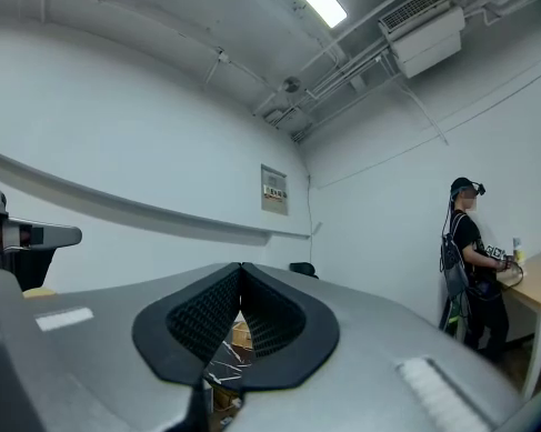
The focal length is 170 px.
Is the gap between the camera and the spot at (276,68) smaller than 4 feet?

no

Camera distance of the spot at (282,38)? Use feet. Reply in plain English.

3.9 feet.

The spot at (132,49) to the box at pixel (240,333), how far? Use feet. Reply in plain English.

Looks like 8.6 feet.

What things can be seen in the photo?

Gripper fingers, person, table, wall panel, ceiling light, pipes

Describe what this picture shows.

A wide-angle view from a gripper shows its black fingers in a white-walled room, with a person in dark clothes standing at a table on the right.

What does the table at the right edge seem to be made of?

Wood, or a wood-look material

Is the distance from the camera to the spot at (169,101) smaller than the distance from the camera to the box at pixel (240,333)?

no

